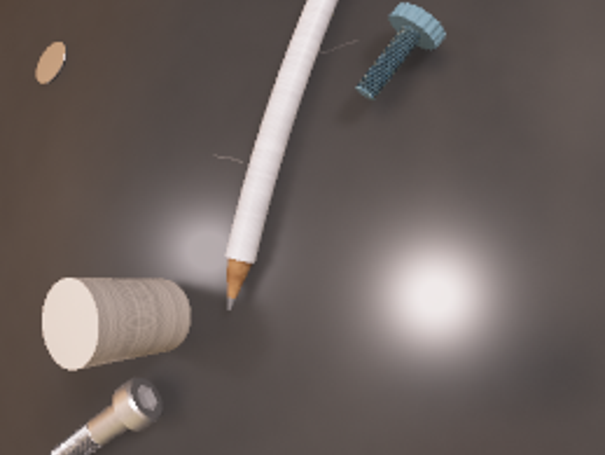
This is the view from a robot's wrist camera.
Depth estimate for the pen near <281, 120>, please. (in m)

0.173m

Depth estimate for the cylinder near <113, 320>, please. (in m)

0.148m

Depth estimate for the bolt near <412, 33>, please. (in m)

0.158m

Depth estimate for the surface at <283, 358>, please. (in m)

0.172m

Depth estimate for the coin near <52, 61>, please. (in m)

0.237m

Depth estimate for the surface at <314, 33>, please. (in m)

0.175m

